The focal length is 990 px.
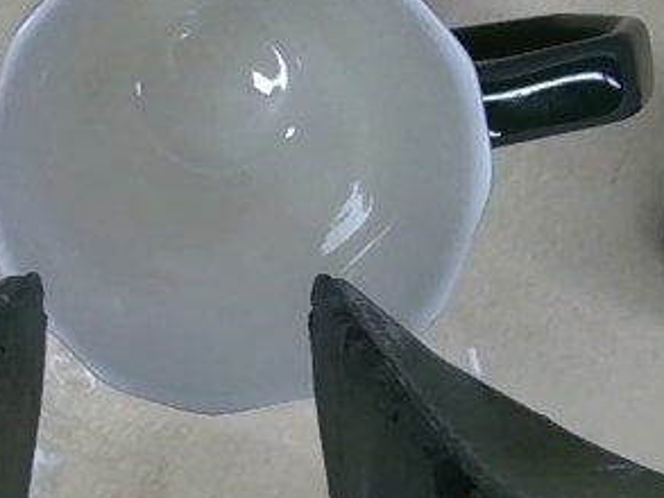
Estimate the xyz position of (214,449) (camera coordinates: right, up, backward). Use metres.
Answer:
(-0.036, -0.060, -0.299)

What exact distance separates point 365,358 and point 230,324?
0.074 m

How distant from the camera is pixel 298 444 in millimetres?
302

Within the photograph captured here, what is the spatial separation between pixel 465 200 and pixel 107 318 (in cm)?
6.4

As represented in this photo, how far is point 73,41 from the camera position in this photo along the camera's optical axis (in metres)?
0.158

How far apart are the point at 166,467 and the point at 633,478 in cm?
23.5

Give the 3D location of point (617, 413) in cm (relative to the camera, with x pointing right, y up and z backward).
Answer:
(8.3, -4.8, -31.0)

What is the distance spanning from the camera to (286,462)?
0.303 meters

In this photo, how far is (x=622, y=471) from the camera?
0.084 m

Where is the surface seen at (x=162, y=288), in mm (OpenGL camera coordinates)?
(-32, -7, -182)

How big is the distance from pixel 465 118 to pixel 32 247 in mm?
74

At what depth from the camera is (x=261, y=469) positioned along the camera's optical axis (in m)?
0.303

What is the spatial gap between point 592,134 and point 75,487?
183mm

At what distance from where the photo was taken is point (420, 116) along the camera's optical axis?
174 mm

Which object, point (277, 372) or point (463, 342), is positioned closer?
point (277, 372)

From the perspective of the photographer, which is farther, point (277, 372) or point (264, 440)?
point (264, 440)

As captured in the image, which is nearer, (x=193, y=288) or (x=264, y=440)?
(x=193, y=288)

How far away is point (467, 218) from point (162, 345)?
57mm

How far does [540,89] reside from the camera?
0.189 m

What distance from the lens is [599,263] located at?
295mm

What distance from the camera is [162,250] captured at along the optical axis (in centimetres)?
18.9
